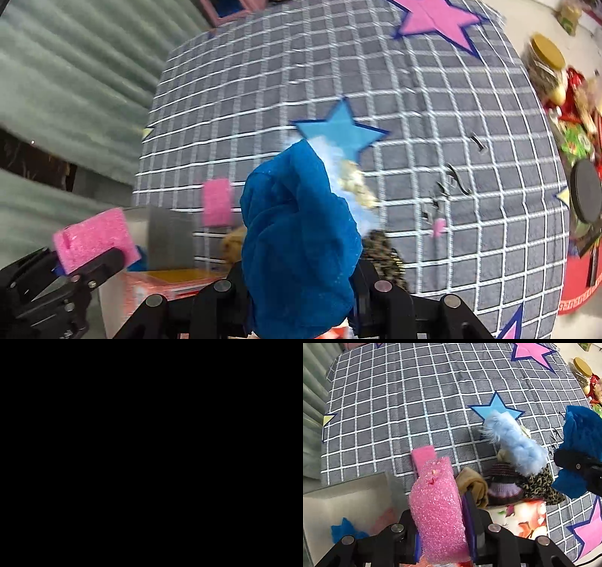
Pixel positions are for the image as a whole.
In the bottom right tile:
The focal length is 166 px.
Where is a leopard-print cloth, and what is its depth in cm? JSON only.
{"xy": [540, 484], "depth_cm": 28.0}
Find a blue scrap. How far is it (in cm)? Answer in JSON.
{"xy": [344, 530], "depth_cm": 25.2}
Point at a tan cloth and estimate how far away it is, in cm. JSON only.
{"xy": [473, 484], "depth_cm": 25.0}
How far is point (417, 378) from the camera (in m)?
0.38
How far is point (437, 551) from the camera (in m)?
0.08
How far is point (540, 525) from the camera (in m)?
0.23
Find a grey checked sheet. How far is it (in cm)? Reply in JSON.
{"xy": [408, 393], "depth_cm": 36.6}
